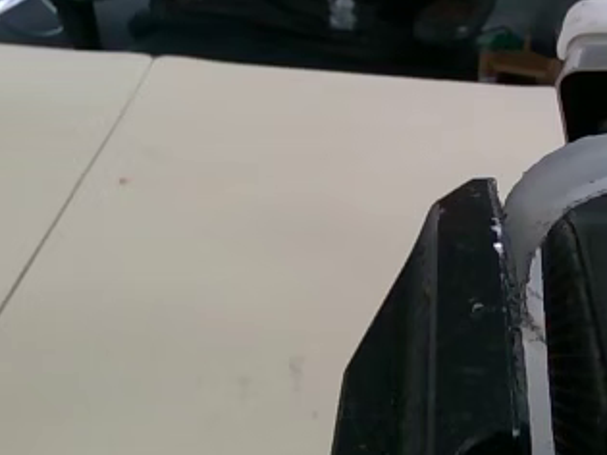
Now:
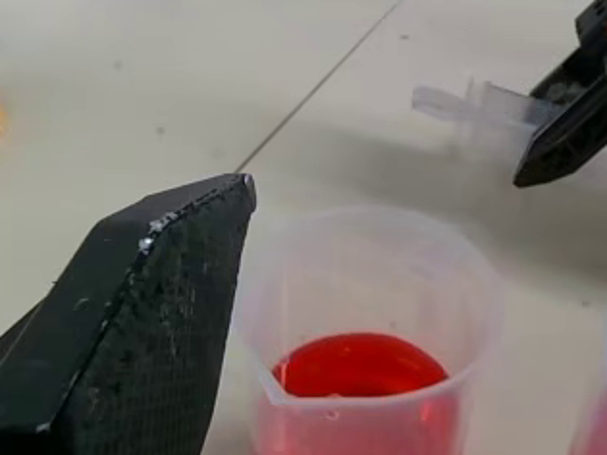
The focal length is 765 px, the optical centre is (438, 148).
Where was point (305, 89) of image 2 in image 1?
[6, 285]
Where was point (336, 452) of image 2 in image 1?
out of view
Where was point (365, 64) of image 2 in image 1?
[79, 230]
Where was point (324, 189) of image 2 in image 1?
[50, 432]
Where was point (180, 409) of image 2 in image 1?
on the gripper
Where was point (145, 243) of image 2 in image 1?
on the gripper
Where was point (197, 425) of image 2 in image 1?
on the gripper
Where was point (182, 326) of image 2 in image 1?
on the gripper
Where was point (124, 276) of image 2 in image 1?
on the gripper
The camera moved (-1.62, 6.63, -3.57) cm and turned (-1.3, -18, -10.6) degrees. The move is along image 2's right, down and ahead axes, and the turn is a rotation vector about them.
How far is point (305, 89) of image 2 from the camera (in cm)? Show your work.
Same point in image 1: (6, 285)
Lens distortion: small
Corrected for the turn = (6, 285) rotated by (1.3, 18, 10.6) degrees = (269, 201)
Parallax in y = 201 - 89 = 112 px
Pixels from centre = 201 - 148 = 53 px
Depth = (focal length × move down - pixels from centre × move ahead) / parallax = (765 × 6.63 - 53 × (-3.57)) / 112 = (5071.95 - (-189.21)) / 112 = 5261.16 / 112 = 47.0 cm
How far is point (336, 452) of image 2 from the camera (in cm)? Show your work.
Same point in image 1: out of view, so can't triangulate
Depth by eye ≈ 19.8 cm
